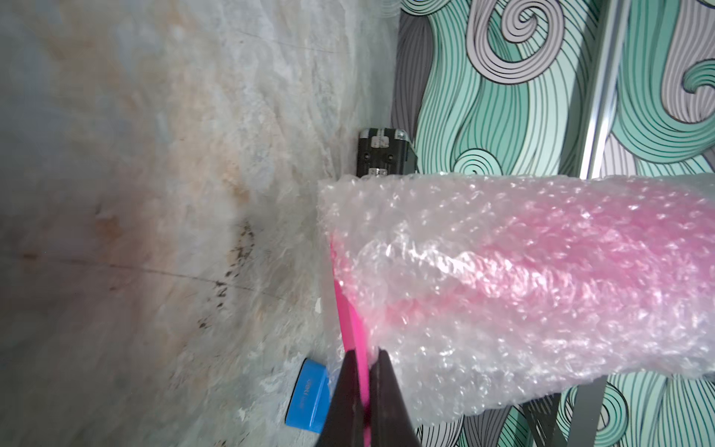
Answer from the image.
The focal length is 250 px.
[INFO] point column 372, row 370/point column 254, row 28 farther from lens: point column 254, row 28
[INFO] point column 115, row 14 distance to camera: 0.079 m
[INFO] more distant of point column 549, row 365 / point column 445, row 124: point column 445, row 124
